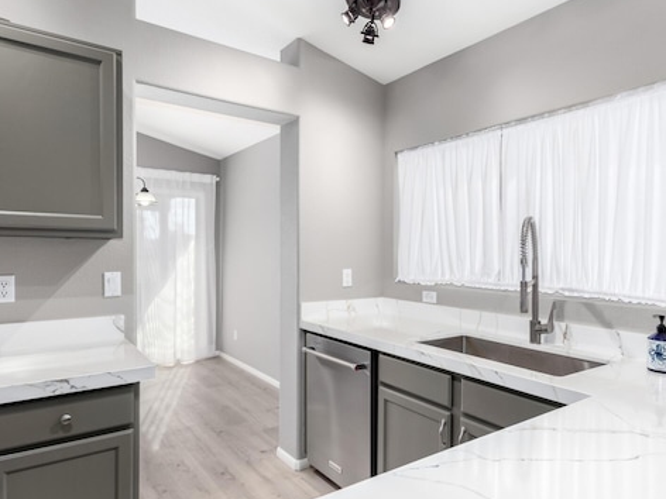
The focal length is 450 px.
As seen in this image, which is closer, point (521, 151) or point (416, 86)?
point (521, 151)

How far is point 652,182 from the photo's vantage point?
1.77 meters

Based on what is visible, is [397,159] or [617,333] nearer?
[617,333]

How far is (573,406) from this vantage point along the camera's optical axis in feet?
4.08

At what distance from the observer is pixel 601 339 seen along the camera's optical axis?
6.25 ft

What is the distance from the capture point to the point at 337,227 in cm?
295

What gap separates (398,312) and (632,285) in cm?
147

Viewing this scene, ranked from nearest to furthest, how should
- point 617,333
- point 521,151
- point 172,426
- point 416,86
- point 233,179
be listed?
point 617,333
point 521,151
point 416,86
point 172,426
point 233,179

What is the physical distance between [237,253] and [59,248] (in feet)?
10.7

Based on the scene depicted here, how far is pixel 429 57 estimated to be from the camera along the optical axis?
2690mm

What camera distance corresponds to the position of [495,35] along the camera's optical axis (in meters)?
2.36

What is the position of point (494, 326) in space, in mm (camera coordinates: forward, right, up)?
(2379, 875, -414)

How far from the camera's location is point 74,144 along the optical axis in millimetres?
1850

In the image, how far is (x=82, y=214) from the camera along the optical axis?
187cm

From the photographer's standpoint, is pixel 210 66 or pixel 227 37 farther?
pixel 227 37

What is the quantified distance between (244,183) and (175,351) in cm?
212

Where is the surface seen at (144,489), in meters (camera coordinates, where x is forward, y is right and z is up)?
(2.58, -1.06, -1.35)

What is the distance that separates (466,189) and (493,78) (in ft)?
2.06

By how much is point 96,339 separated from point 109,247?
0.43 m

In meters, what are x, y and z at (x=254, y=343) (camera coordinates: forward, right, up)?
(4.87, -0.84, -1.01)

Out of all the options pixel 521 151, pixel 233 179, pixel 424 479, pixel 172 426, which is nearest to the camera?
pixel 424 479

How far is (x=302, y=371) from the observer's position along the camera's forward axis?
9.29 ft

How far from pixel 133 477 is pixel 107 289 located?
0.85 meters
